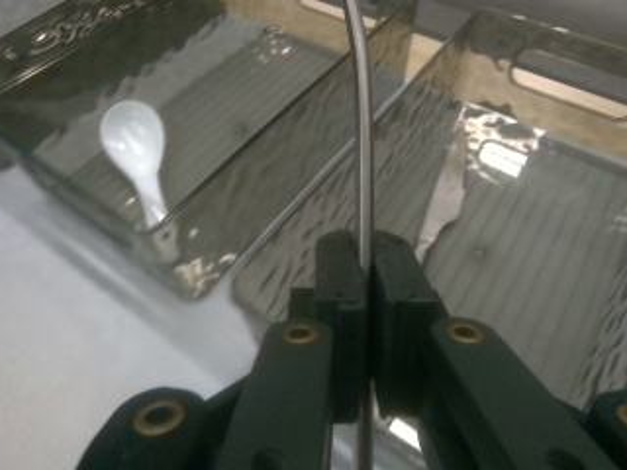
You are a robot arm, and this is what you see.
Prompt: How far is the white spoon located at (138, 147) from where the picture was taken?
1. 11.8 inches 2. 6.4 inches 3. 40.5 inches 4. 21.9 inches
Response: 1

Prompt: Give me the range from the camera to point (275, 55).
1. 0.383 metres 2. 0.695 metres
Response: 1

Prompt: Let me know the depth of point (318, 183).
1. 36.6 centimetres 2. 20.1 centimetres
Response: 2

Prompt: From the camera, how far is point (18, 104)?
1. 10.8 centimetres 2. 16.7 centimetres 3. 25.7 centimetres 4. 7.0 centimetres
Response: 3

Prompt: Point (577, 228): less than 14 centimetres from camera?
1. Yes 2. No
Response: 2

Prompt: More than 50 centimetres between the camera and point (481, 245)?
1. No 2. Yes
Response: 1

